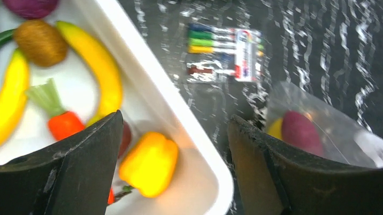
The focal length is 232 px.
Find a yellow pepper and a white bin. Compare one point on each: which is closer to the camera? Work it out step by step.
Yellow pepper: at (149, 164), depth ≈ 30.8 cm
White bin: at (136, 60), depth ≈ 22.9 cm
Compare the depths: 22.9 < 30.8
Closer to the camera: white bin
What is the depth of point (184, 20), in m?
0.392
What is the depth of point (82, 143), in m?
0.092
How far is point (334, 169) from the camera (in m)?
0.064
